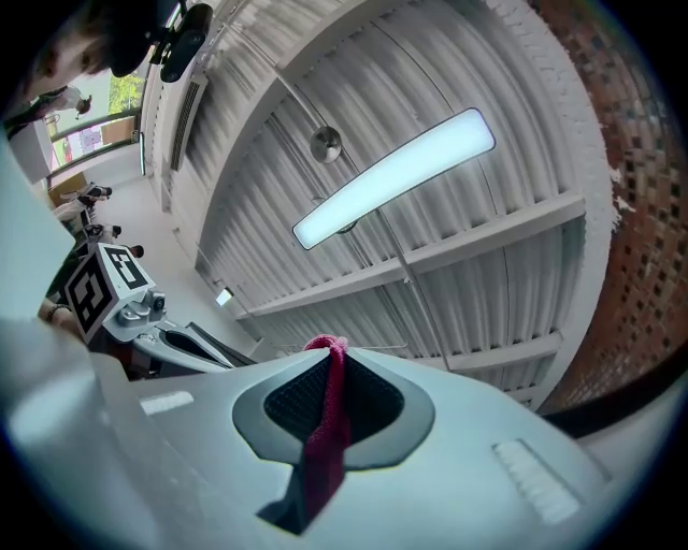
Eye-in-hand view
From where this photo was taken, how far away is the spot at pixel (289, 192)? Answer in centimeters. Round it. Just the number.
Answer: 134
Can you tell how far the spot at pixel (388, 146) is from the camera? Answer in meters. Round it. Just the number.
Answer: 0.86
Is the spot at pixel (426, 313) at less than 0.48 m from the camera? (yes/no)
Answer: No
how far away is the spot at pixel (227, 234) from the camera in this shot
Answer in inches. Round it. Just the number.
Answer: 84
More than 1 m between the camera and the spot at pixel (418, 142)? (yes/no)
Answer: No
